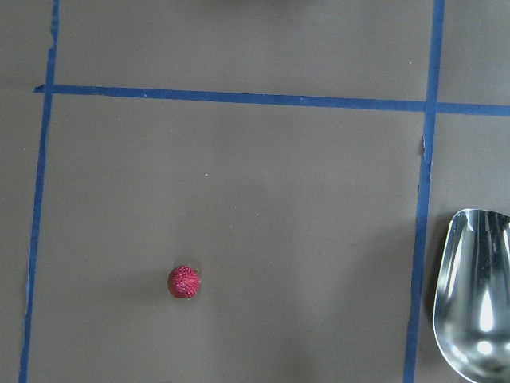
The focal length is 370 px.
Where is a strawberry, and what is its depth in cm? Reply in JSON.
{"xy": [183, 278], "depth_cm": 35.4}
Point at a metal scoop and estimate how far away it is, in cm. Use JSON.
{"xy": [472, 305], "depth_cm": 33.2}
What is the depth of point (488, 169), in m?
0.343
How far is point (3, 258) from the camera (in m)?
0.407
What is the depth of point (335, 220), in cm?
36.0
